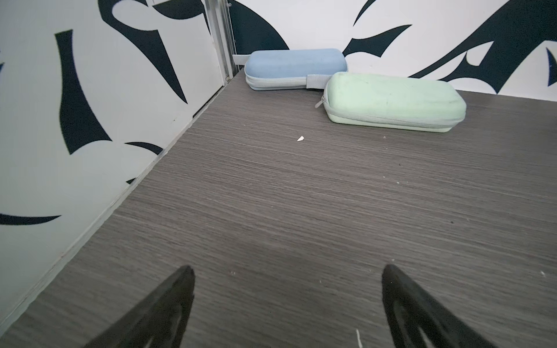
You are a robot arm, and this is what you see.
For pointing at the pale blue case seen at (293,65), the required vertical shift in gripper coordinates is up.
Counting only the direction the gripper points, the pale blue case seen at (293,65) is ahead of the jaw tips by 0.311 m.
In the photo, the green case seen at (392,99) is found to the right of the gripper.
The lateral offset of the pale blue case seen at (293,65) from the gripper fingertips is 0.025 m to the right.
